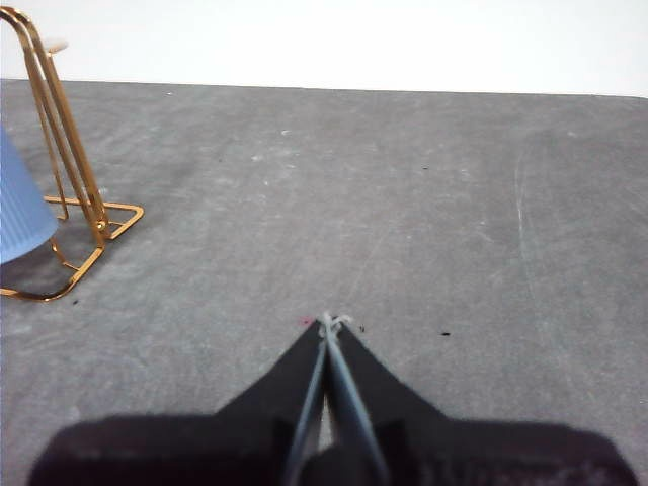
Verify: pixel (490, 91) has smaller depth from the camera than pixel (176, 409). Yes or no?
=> no
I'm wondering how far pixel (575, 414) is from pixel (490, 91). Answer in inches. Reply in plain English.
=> Somewhere around 22.8 inches.
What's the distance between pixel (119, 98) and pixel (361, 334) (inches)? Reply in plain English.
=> Straight line: 22.2 inches.
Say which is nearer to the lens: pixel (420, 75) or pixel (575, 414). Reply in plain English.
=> That's pixel (575, 414).
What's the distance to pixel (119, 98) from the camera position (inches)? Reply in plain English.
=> Maybe 26.1 inches.
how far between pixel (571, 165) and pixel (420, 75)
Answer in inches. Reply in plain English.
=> The distance is about 11.8 inches.
